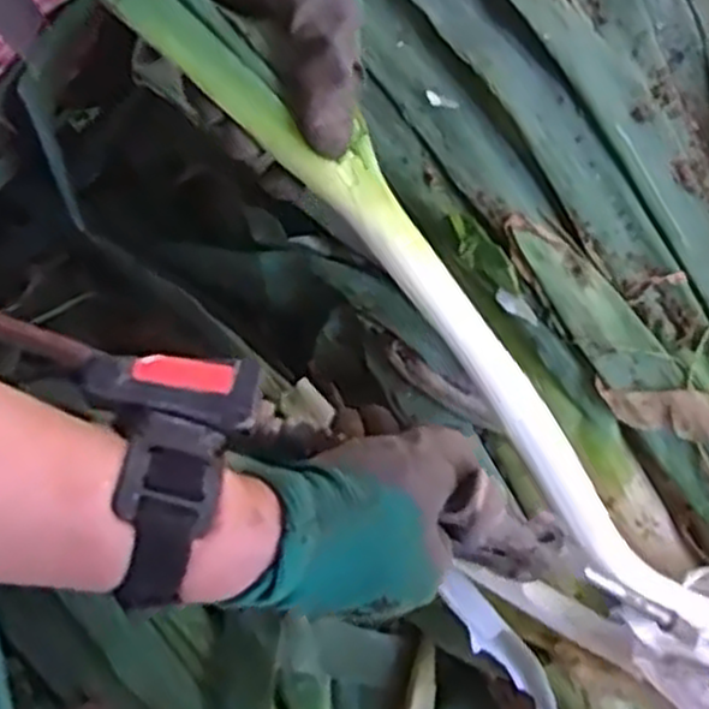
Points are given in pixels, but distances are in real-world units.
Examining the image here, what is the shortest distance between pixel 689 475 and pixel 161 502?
1.062 feet

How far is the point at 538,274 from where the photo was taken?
20.82 inches

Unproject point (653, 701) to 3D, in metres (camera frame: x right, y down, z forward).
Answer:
(0.170, 0.195, 0.534)

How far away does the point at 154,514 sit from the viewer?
0.34 meters

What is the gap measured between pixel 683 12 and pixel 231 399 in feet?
1.34

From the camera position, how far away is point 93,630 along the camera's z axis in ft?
2.20

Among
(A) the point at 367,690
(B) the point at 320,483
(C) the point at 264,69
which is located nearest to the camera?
(B) the point at 320,483

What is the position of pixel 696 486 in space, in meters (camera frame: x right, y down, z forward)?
(0.198, 0.076, 0.532)

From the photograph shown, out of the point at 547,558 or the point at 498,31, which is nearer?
the point at 547,558

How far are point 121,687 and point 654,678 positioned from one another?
354 millimetres

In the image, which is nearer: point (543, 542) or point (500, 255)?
point (543, 542)

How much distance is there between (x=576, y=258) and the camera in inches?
20.99

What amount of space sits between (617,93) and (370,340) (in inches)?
8.44

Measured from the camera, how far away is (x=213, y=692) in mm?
658

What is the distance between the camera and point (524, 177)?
1.793 feet

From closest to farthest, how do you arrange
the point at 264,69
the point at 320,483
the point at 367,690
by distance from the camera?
the point at 320,483 < the point at 264,69 < the point at 367,690

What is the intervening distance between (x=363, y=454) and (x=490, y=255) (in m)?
0.18

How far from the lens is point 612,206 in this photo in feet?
1.79

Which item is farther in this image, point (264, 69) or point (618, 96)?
point (618, 96)

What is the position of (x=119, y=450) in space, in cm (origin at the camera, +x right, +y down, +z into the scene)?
(-8.3, 3.3, 34.8)

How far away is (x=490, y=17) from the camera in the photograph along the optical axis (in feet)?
1.86

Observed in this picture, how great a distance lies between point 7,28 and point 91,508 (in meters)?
0.25

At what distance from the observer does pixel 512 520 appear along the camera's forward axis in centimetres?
43.9
